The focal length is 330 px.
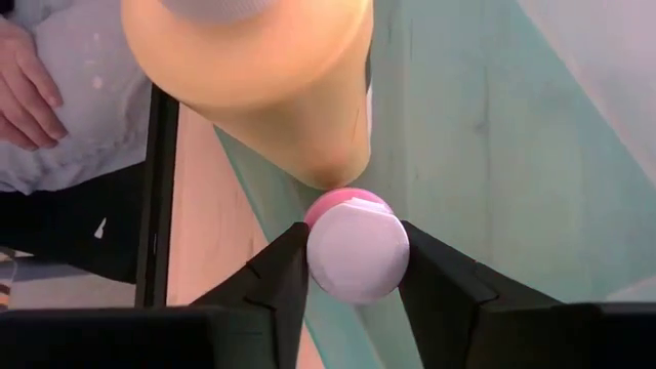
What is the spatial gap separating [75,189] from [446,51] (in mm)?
509

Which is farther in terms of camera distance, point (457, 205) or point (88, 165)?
point (88, 165)

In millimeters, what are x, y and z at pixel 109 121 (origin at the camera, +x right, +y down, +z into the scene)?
(-235, -67, 359)

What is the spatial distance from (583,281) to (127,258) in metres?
0.49

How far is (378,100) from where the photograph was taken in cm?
19.3

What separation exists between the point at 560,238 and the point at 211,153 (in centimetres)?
19.8

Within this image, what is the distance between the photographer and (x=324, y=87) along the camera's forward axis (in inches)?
2.49

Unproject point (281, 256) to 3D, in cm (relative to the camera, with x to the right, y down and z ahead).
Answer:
(-1.0, 1.7, 7.9)

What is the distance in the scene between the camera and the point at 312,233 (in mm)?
89

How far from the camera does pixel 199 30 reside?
0.05 meters

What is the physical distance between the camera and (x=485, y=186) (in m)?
0.18

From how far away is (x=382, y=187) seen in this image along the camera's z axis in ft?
0.61

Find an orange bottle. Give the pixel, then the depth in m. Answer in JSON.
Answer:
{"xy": [269, 76], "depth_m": 0.056}

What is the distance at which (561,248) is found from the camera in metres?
0.17

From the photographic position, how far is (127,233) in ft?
1.47

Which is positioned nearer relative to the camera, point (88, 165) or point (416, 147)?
point (416, 147)

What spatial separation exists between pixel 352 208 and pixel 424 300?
29 millimetres

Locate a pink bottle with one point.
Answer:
[335, 201]

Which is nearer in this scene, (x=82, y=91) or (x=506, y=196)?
(x=506, y=196)
